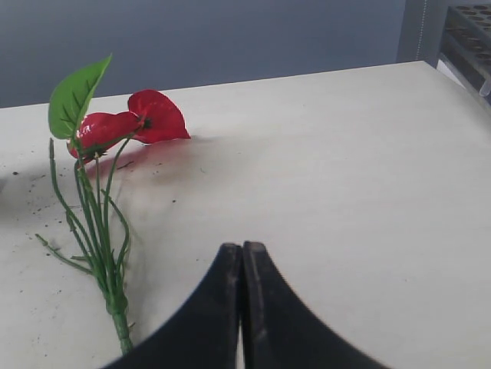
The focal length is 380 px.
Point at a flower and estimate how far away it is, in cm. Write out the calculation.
Pixel: (161, 118)
Opposite edges: (153, 89), (162, 140)
Size in pixels = sqrt((162 - 153)^2 + (140 - 89)^2) = 52 px
True size: about 7.0 cm
Depth = focal length * true size / size in pixels = 380 * 7.0 / 52 = 51.2 cm
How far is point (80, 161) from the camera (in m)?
0.376
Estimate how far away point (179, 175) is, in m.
0.460
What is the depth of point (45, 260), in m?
0.365
